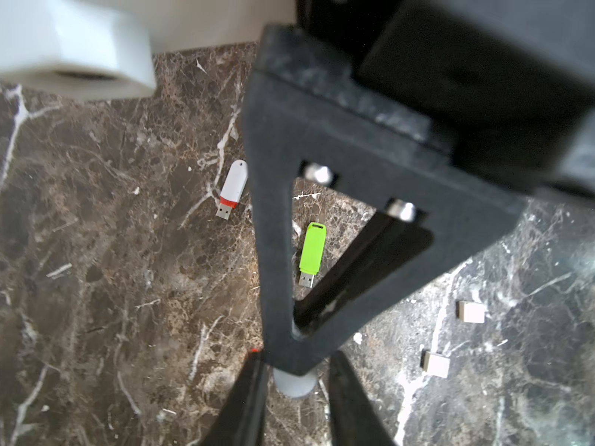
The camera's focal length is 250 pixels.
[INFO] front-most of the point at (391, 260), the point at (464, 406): point at (391, 260)
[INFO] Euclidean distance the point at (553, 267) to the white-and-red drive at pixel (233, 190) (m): 0.305
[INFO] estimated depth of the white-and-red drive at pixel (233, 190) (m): 0.238
